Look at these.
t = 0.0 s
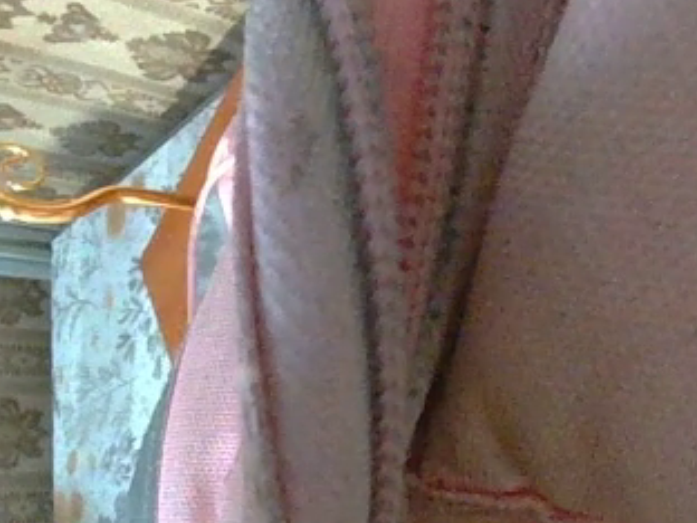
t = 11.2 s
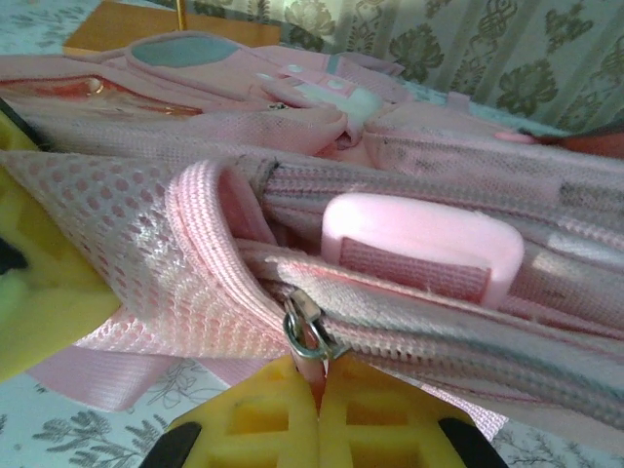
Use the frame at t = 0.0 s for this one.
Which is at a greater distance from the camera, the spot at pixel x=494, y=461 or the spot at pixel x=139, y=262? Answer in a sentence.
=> As for the spot at pixel x=494, y=461 and the spot at pixel x=139, y=262, the farther away is the spot at pixel x=139, y=262.
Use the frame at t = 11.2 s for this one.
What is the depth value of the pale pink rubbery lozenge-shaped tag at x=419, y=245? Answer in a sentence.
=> Looking through the camera, the pale pink rubbery lozenge-shaped tag at x=419, y=245 is about 74 millimetres away.
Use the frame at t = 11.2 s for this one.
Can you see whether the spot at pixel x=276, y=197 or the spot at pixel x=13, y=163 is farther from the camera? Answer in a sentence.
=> Checking the spot at pixel x=276, y=197 against the spot at pixel x=13, y=163, the farther from the camera turns out to be the spot at pixel x=276, y=197.
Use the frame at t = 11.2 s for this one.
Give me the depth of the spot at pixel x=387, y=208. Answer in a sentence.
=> The spot at pixel x=387, y=208 appears at a camera distance of 73 millimetres.
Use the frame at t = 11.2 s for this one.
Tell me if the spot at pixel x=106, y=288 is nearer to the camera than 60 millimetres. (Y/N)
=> N.
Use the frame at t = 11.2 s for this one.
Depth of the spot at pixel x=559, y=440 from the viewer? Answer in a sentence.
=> Measured from the camera, the spot at pixel x=559, y=440 is 220 millimetres away.
